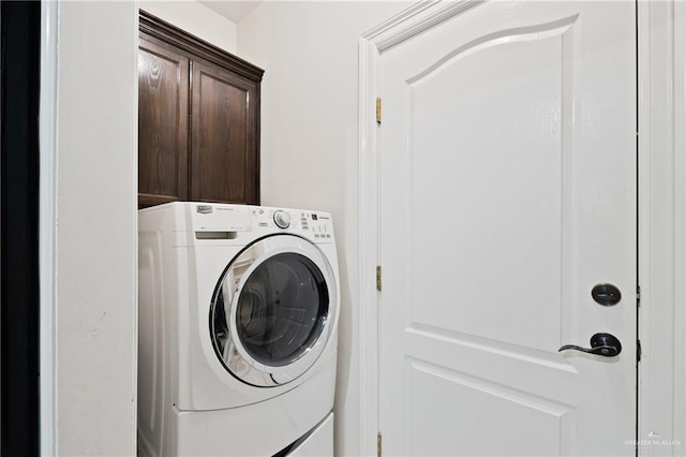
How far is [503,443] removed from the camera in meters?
1.12

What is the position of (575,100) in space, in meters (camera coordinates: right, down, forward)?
(0.67, -0.37, 0.99)

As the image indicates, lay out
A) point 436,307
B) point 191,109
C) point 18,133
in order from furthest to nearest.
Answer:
point 191,109
point 436,307
point 18,133

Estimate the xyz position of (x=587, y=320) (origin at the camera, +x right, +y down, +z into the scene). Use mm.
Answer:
(699, 262, 973)

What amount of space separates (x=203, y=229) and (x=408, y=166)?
2.64 ft

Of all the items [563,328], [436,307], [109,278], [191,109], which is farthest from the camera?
[191,109]

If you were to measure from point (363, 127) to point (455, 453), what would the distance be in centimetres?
131

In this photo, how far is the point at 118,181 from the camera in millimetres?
542

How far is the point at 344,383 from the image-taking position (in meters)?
1.54

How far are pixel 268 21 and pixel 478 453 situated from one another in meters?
2.31

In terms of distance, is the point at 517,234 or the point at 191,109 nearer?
the point at 517,234

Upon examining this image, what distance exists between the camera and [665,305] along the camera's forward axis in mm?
850

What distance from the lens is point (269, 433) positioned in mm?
1255

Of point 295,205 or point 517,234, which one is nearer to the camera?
point 517,234

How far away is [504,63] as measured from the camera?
1.12 metres

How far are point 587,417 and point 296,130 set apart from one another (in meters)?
1.62

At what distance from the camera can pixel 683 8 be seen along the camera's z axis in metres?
0.83

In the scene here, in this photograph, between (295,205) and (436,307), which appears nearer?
(436,307)

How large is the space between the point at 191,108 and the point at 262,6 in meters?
0.85

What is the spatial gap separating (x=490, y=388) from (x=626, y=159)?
0.81 m

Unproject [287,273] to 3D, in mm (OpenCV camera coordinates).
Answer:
(-217, 175, 1337)

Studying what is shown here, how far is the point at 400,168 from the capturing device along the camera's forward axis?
1.39 m

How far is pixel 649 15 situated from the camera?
2.88ft
